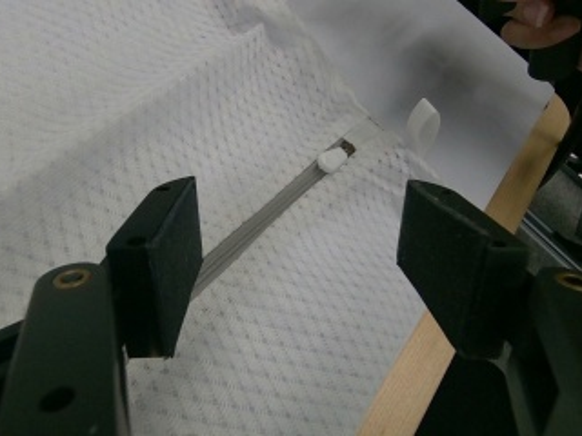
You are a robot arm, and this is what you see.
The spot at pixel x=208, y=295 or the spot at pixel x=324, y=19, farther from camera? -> The spot at pixel x=324, y=19.
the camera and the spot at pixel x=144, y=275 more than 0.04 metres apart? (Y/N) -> Y.
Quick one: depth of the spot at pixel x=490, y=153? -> 0.264 metres.
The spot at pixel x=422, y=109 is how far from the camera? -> 0.200 metres.
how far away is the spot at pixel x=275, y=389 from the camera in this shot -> 0.154 metres.
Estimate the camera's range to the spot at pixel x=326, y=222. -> 0.195 metres.
